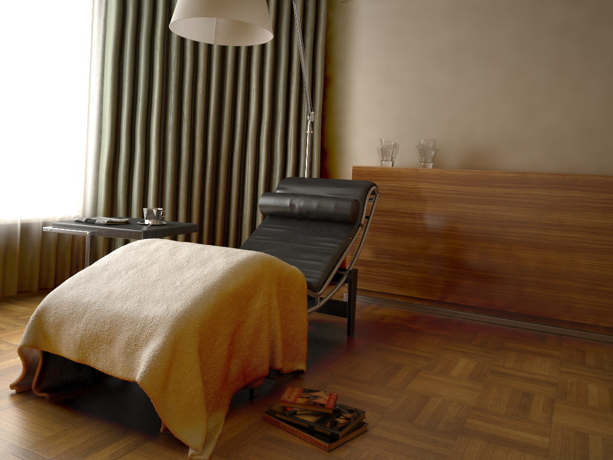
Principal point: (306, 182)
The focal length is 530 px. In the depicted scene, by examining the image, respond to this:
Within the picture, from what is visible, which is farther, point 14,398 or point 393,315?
point 393,315

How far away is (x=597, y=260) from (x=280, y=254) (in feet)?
5.64

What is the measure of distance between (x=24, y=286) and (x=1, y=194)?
22.8 inches

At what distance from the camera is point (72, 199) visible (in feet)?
10.9

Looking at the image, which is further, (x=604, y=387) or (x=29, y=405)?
(x=604, y=387)

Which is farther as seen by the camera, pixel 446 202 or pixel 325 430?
pixel 446 202

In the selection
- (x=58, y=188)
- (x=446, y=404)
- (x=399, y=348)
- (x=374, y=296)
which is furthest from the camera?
(x=374, y=296)

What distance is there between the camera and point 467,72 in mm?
3625

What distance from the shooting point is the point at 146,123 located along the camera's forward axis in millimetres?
3570

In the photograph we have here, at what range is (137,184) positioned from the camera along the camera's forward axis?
3.49 m

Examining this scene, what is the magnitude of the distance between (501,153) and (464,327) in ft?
3.98

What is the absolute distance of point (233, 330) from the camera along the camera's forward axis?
176 cm

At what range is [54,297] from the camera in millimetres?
1782

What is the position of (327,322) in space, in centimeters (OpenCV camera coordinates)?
(11, 78, 294)

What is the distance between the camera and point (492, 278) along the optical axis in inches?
122

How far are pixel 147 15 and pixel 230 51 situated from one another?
1.94 ft

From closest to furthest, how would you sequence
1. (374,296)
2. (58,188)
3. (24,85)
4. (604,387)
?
(604,387), (24,85), (58,188), (374,296)

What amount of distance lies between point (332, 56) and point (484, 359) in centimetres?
251

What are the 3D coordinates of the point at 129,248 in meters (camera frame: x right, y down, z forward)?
(-0.69, 0.26, 2.04)

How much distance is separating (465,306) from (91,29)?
115 inches

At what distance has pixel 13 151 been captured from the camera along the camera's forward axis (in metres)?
2.99

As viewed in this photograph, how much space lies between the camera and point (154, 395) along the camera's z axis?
1467 mm

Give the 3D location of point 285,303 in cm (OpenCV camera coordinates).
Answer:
(-8, 47, 206)
